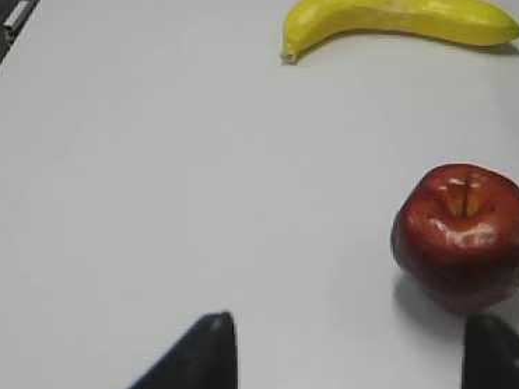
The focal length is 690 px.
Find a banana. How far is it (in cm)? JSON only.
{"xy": [395, 16], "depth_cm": 50.6}
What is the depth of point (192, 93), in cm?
48.5
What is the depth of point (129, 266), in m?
0.39
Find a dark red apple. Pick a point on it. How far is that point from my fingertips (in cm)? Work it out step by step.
Where the fingertips would meet: pixel (348, 380), depth: about 12.0 cm
Dark red apple: pixel (465, 232), depth: about 32.2 cm
Forward = object depth - fingertip depth = 32.2 - 12.0 = 20.2 cm
Right of the fingertips: about 5.9 cm
Down from the fingertips: about -0.9 cm
Distance = sqrt(forward^2 + right^2 + down^2) = sqrt(20.2^2 + 5.9^2 + (-0.9)^2) = 21.1 cm
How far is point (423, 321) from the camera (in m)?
0.37
